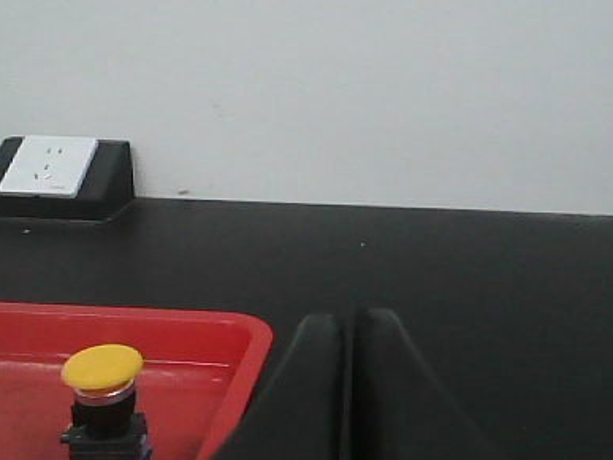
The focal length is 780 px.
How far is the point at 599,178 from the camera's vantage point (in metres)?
0.848

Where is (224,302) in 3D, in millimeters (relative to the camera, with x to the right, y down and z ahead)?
(-68, 59, 658)

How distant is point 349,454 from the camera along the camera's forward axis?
1.348ft

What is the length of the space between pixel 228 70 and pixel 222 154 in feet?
0.323

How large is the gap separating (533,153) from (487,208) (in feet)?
0.264

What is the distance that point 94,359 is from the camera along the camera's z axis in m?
0.410

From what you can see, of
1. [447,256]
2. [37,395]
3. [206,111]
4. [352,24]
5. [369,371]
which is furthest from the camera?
[206,111]

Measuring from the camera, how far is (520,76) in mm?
822

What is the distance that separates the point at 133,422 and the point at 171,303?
0.803 feet

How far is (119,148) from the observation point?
2.947 feet

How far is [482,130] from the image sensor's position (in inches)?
33.44

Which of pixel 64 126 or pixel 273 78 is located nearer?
pixel 273 78

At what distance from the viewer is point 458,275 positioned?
700 mm

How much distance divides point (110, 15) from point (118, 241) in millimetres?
261

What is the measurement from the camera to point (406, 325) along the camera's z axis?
61.0 centimetres

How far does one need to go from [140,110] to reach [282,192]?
18.8 centimetres

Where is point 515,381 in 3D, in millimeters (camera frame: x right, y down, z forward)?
(141, 102, 530)

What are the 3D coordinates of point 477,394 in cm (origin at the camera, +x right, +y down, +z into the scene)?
(11.2, 10.7, 51.6)

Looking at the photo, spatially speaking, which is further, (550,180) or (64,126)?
(64,126)

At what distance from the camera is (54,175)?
2.856 feet

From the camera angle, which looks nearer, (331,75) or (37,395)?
(37,395)

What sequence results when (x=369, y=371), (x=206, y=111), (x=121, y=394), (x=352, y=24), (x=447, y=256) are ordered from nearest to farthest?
(x=369, y=371), (x=121, y=394), (x=447, y=256), (x=352, y=24), (x=206, y=111)

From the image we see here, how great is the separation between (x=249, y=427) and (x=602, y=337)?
0.553 metres
